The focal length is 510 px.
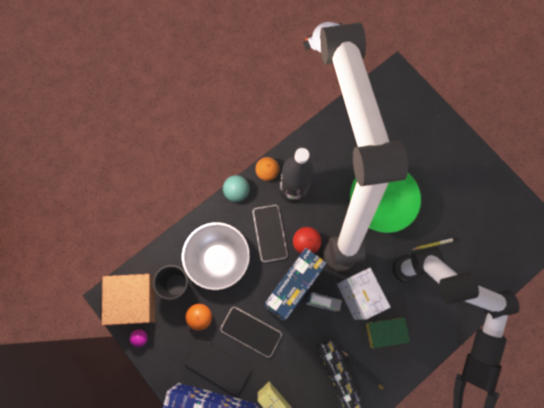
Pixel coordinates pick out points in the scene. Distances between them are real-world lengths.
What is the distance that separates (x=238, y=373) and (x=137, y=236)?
3.913 feet

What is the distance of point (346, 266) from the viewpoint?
1.32 meters

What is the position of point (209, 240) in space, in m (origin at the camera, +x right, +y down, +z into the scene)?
(-0.167, 0.097, 1.356)

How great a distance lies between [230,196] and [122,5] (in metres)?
1.72

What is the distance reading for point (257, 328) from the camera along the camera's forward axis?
1.31m

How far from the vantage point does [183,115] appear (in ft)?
8.06

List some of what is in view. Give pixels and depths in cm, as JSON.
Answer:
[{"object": "ball", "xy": [138, 338], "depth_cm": 126.4}, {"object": "bottle", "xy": [296, 177], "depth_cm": 119.4}, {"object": "cup", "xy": [170, 282], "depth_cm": 133.5}, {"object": "phone", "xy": [251, 331], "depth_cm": 130.7}]

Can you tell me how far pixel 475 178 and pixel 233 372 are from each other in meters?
0.85

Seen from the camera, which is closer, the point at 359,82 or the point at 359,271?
the point at 359,82

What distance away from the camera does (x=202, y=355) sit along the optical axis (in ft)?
4.23

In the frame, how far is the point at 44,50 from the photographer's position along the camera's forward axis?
8.264ft

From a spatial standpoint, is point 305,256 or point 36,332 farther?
point 36,332

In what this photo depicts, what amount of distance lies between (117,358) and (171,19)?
1.66 metres

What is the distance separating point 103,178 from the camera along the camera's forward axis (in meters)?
2.37

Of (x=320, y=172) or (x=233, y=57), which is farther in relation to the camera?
(x=233, y=57)

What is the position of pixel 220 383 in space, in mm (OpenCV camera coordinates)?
(-129, 452, 1276)

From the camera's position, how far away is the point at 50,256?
2.28m

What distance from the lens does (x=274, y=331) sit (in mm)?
1309
